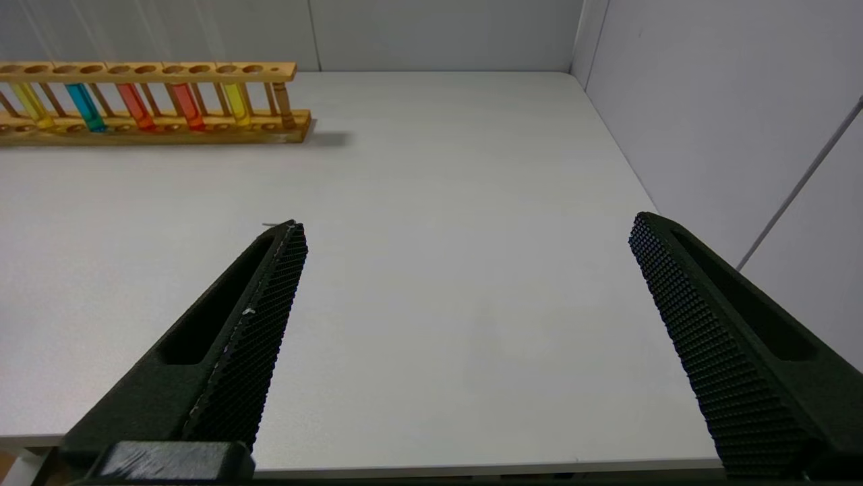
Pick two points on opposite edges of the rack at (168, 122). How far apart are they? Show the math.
Physical span ≈ 9.4 cm
Opposite edges: (156, 63), (156, 144)
Span in the image = 144 - 63 = 81 px
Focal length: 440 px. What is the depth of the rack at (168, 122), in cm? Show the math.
Distance = focal length × physical span / span in the image = 440 × 9.4 / 81 = 51.1 cm
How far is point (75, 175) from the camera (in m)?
0.463
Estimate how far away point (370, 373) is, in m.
0.293
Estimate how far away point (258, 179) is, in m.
0.497
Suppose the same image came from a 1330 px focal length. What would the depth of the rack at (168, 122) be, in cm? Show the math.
Distance = focal length × physical span / span in the image = 1330 × 9.4 / 81 = 154.3 cm
